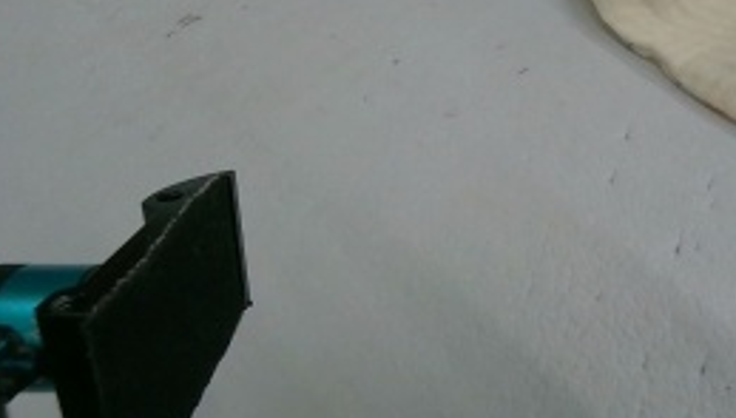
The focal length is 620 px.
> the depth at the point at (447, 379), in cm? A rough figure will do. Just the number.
14
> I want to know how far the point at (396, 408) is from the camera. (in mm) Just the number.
142
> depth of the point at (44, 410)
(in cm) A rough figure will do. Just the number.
15
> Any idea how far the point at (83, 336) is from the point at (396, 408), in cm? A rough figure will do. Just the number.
9
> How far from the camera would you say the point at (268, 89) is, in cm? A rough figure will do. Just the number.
21
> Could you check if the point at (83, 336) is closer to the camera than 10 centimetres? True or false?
True.
